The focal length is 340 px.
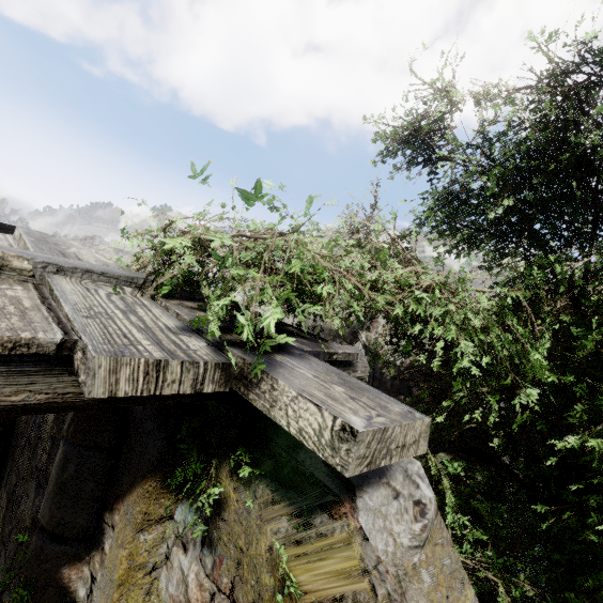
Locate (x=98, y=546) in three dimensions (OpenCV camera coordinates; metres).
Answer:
(-1.46, 1.77, 2.52)

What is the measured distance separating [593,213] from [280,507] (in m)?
4.74

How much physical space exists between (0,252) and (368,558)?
2521mm

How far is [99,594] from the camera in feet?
7.78

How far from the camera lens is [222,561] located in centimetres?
225

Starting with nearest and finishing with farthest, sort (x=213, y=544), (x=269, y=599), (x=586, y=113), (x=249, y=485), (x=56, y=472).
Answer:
1. (x=269, y=599)
2. (x=249, y=485)
3. (x=213, y=544)
4. (x=56, y=472)
5. (x=586, y=113)

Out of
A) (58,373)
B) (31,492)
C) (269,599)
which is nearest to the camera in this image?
(58,373)

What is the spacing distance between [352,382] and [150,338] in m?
0.94

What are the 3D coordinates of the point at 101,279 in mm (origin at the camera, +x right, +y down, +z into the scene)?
(-1308, -141, 2254)

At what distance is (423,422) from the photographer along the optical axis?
142 cm

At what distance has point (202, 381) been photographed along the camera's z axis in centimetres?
142

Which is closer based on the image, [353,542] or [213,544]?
[353,542]

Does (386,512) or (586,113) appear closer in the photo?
(386,512)

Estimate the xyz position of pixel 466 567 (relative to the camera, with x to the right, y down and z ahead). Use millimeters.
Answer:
(1281, 2061, 2660)

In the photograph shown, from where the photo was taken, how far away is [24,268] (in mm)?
1963

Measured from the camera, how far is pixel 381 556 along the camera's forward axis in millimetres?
1744

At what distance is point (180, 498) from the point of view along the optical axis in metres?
2.45

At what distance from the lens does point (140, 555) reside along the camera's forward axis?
7.69 feet

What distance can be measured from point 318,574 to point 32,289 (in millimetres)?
2131

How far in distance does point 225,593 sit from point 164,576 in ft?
2.36

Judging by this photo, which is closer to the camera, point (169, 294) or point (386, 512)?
point (386, 512)

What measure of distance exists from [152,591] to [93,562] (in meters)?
0.49

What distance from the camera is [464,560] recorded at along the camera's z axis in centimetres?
270
